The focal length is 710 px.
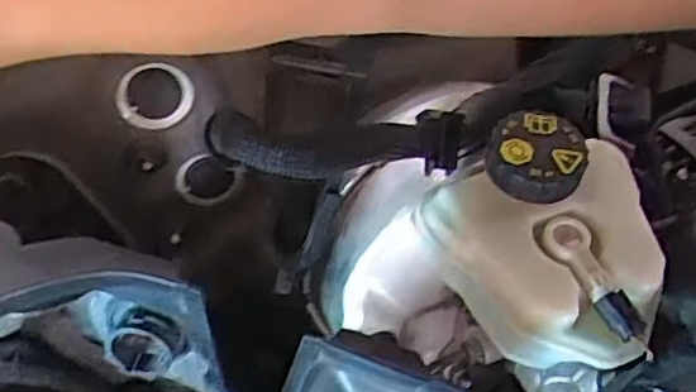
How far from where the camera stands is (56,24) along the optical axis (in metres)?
0.300

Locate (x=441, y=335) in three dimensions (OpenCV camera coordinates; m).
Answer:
(0.060, 0.091, 0.460)

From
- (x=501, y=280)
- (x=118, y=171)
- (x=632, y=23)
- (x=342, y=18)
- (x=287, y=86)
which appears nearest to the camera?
(x=632, y=23)

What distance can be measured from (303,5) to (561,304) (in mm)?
180

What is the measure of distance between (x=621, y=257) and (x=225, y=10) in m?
0.222

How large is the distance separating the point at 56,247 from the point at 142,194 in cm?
18.1

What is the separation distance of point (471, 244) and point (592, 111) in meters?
0.147

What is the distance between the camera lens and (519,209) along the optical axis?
0.361 metres

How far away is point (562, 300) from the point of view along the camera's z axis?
33.5 centimetres

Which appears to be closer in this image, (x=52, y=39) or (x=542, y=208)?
(x=52, y=39)

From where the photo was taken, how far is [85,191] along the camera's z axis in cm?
48.9

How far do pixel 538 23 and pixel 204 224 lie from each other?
1.092 feet

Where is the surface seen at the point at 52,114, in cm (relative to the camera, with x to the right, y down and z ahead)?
(-18.3, -5.1, 44.0)

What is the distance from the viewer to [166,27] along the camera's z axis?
30.5 centimetres

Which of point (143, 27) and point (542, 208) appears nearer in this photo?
point (143, 27)

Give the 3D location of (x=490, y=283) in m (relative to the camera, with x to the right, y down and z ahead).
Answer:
(0.070, 0.043, 0.348)

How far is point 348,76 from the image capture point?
1.252 feet

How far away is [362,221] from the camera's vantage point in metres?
0.418

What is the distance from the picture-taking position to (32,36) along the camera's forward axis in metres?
0.307

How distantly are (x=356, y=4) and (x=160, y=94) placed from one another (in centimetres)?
22.1

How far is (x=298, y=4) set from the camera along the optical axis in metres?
0.291

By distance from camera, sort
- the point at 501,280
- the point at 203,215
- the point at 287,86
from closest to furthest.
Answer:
the point at 501,280 < the point at 287,86 < the point at 203,215

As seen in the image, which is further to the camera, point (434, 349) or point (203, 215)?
point (203, 215)
